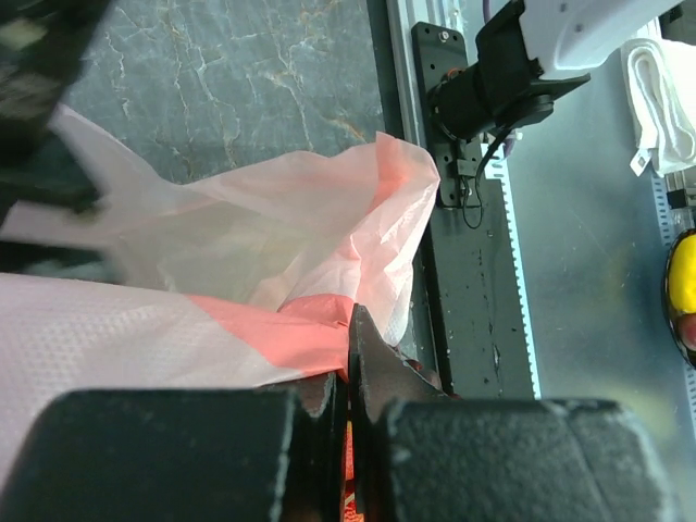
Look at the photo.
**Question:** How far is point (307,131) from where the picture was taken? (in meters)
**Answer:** 0.376 m

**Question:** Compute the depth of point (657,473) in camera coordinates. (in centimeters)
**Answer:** 3.0 cm

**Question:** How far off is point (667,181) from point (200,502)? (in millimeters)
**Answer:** 852 mm

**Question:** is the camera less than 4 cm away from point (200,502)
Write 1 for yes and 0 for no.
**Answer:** 1

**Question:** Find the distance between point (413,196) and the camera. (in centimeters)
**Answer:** 17.8 cm

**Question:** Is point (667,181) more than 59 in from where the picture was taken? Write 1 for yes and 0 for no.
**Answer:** 0

